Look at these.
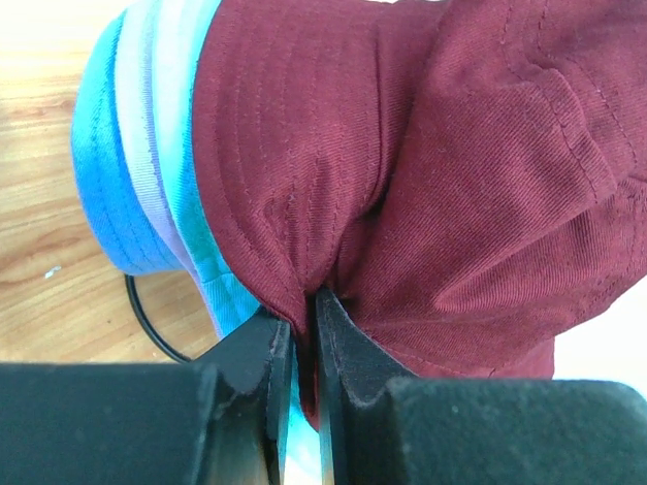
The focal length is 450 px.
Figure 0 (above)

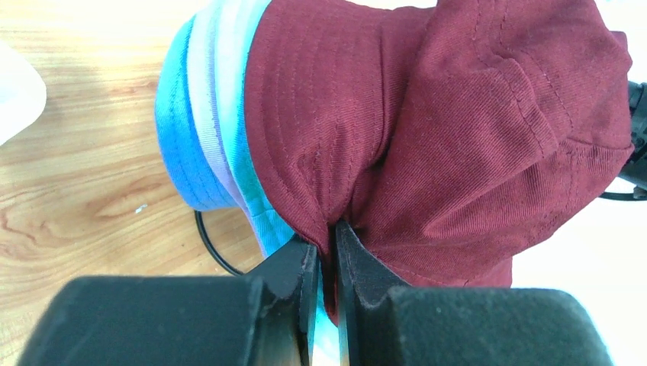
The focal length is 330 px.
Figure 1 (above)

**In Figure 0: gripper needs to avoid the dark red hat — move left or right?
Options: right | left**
left

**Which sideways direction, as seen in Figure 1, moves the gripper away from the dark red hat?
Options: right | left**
left

